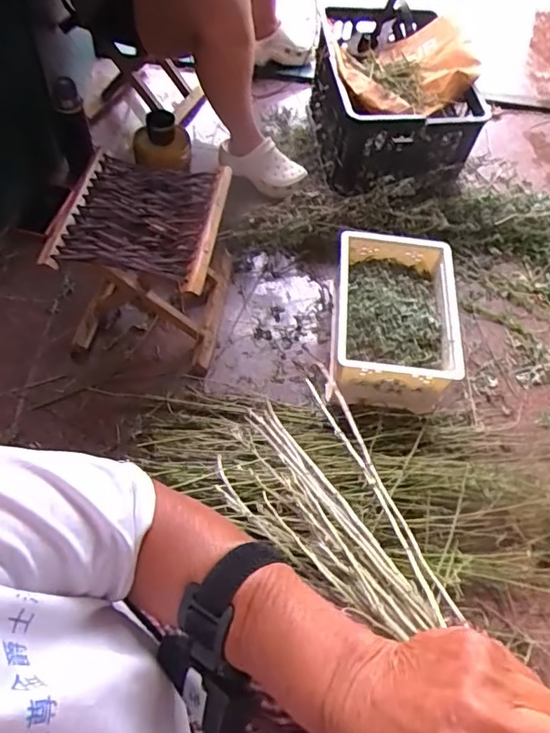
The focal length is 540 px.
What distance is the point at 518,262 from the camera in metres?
1.46

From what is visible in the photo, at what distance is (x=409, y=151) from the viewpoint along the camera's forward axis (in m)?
1.34

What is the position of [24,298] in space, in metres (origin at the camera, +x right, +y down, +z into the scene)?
(-0.577, -0.156, 1.248)

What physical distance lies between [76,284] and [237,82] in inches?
26.18

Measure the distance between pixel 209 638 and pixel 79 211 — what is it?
2.920 ft

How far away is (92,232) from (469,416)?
850 mm

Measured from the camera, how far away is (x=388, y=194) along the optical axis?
1346 millimetres

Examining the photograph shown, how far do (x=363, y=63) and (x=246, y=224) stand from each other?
604 mm

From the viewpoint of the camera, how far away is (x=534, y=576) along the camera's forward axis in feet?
3.26

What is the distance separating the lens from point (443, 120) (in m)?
1.33

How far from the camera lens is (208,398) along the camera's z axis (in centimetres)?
115.0

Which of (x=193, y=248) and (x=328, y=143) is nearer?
(x=193, y=248)

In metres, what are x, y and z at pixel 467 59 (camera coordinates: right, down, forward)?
(0.503, -0.801, 1.415)

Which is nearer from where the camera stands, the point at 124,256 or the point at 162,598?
the point at 162,598

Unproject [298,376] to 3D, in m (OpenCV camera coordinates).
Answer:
(0.051, 0.022, 1.199)

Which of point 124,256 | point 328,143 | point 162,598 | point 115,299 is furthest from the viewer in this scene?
point 328,143

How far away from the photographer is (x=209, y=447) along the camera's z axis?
3.371ft

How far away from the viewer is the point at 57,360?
3.845 feet

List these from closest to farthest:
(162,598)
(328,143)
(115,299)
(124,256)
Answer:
(162,598), (124,256), (115,299), (328,143)

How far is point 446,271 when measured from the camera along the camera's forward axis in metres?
1.20

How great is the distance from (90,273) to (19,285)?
0.17 meters

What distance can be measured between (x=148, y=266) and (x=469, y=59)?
3.470 ft

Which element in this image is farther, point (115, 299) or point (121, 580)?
point (115, 299)
